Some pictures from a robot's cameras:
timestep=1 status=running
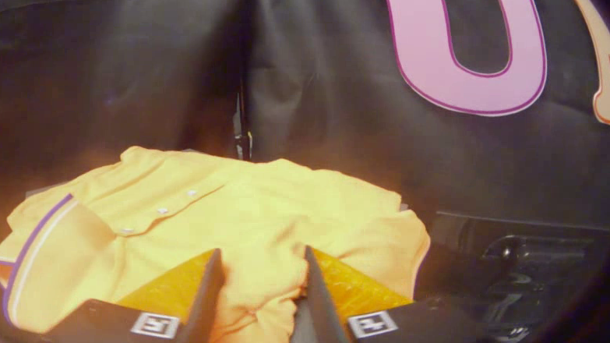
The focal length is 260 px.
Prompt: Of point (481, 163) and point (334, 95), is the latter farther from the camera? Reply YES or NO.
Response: YES

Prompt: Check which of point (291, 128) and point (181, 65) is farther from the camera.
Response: point (291, 128)

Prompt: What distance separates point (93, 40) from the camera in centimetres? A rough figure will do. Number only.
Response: 26

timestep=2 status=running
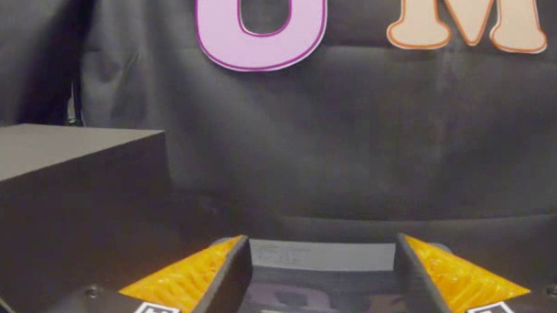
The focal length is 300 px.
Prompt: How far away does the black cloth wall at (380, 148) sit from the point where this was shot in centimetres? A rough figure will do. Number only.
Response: 50

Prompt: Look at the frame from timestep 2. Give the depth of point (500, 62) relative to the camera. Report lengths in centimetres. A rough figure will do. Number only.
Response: 38

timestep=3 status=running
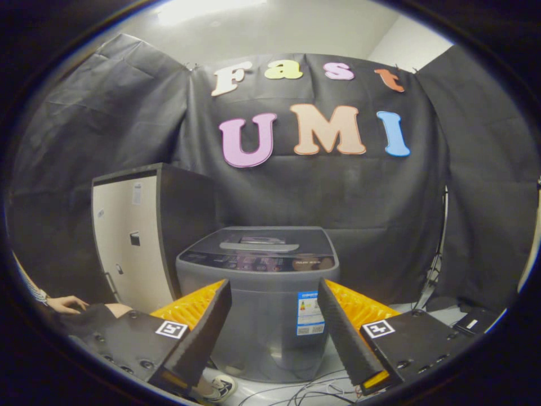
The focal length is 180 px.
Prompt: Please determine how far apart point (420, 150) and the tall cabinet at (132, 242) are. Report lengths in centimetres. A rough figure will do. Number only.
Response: 121

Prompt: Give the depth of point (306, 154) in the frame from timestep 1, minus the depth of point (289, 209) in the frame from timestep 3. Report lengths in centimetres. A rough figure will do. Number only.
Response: -25

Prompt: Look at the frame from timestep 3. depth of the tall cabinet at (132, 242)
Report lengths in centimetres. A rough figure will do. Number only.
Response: 36

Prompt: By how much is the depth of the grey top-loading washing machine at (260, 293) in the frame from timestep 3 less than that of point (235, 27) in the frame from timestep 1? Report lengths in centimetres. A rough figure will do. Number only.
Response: 9

